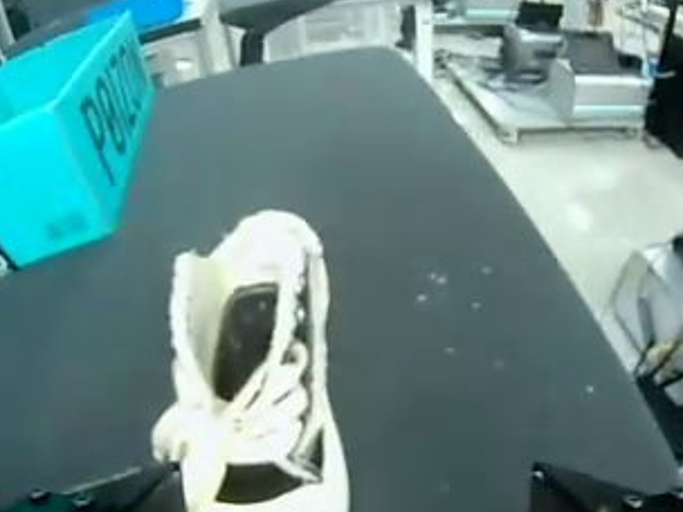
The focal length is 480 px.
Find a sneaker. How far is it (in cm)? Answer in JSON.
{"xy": [255, 407], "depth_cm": 21.2}
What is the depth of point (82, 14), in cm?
119.2
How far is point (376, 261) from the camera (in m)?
0.38
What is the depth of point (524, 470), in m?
0.26
